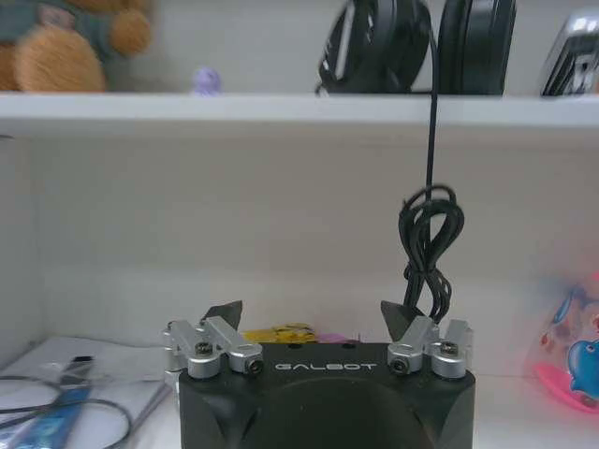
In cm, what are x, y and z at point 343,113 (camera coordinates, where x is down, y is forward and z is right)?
(-8.2, 26.2, 3.5)

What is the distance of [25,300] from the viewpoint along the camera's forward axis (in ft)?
1.752

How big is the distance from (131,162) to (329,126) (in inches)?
13.66

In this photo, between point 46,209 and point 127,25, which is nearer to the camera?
point 127,25

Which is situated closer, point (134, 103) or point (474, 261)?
point (134, 103)

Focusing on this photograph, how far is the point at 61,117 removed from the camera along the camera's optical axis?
27.7cm

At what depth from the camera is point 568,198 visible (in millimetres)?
487

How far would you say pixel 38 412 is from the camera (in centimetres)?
38.0

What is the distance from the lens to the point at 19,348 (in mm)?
525

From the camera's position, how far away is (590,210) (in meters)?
0.489

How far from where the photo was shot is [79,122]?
0.993 feet

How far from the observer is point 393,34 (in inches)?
10.55

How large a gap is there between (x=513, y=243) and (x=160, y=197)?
50.1 cm

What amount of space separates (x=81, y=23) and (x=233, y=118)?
0.893 feet

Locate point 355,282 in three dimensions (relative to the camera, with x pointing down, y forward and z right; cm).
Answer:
(7.8, 52.8, 8.7)

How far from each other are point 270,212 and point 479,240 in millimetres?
293

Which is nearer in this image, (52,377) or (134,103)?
(134,103)

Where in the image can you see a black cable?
(430,245)
